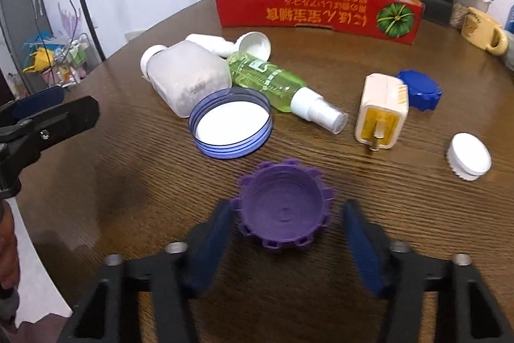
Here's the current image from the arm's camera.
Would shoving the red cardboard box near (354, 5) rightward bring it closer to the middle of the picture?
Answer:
no
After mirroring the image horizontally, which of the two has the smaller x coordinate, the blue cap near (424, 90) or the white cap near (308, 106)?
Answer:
the blue cap
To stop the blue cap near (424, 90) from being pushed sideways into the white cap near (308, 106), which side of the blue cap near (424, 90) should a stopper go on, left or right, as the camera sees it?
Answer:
left
